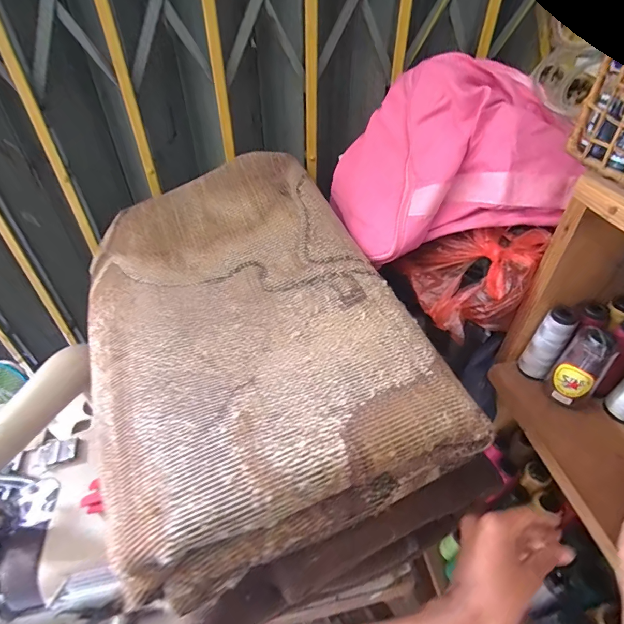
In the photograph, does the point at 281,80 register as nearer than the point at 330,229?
No

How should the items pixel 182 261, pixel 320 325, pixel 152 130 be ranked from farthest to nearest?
pixel 152 130 > pixel 182 261 > pixel 320 325

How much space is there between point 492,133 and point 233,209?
0.361m

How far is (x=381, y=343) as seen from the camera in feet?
1.390

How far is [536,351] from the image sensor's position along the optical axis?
52.5 cm

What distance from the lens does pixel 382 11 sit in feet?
1.920

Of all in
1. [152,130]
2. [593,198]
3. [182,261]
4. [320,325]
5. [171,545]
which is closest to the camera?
[171,545]

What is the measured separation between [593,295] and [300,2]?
581mm

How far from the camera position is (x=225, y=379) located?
41.2 centimetres

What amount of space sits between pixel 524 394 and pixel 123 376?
50.2cm

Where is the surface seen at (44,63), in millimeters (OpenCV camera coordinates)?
(-394, -366, 564)

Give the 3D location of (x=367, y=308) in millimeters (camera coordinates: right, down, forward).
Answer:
(67, -4, 462)

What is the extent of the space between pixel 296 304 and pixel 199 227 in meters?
0.204

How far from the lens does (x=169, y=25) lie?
561 millimetres

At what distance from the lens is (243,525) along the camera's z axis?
311 mm

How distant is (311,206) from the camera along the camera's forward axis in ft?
1.847

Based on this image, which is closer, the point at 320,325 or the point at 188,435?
the point at 188,435

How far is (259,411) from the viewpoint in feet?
1.222

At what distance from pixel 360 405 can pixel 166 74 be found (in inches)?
23.66

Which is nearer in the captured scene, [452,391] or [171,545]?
[171,545]

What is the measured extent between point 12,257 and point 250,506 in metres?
0.915

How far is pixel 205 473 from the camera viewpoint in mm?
328

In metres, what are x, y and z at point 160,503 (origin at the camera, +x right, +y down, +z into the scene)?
(-0.127, 0.159, 0.319)
